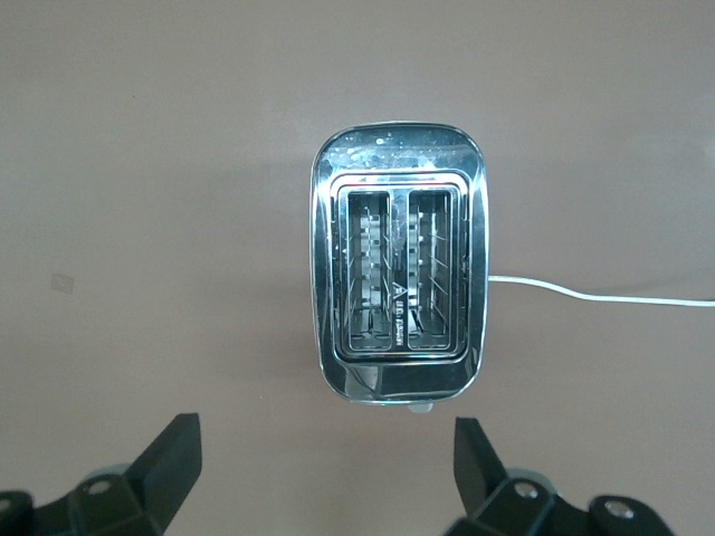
### Going by depth from the camera, is the point at (115, 505) the nearer one relative to the point at (568, 475)?
yes

### Estimate the camera's range to the table located at (603, 380). Measure in centimeters. No need to be exact. Reply in plain English.
The camera is 57 centimeters from the table located at (603, 380).

### please estimate depth for the point at (187, 380)
Measure in centimeters. No need to be exact. Reply in plain English.
The camera is 58 centimeters from the point at (187, 380).

